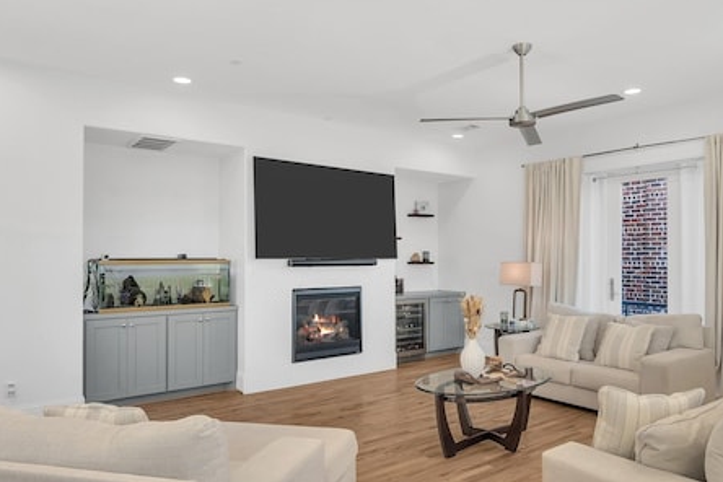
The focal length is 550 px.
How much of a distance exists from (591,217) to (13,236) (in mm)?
5448

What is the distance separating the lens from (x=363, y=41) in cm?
379

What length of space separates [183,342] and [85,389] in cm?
86

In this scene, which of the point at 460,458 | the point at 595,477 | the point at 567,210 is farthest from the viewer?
the point at 567,210

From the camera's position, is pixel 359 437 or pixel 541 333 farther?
pixel 541 333

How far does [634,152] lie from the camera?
18.0ft

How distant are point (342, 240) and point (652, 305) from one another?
336cm

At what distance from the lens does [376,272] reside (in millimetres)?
6408

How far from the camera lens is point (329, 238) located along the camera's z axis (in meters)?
5.99

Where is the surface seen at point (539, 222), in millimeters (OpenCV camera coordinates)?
(2114, -220, 6347)

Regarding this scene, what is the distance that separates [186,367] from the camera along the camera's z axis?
209 inches

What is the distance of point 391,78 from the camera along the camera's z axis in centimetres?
455

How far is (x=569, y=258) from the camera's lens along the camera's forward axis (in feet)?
19.5

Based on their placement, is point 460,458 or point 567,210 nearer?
point 460,458

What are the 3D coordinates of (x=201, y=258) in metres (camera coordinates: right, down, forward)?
(-1.67, 0.19, 5.98)

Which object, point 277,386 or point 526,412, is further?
point 277,386

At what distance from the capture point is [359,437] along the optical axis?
405 centimetres

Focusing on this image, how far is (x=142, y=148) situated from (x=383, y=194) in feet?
8.34

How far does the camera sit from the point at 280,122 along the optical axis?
18.9 feet

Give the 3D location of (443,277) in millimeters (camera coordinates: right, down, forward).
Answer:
(1193, 529, 7809)

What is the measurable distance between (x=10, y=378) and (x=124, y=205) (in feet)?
6.17

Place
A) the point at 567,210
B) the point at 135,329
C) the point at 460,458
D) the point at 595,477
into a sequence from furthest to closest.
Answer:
the point at 567,210
the point at 135,329
the point at 460,458
the point at 595,477

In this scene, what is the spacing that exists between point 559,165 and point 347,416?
366 centimetres
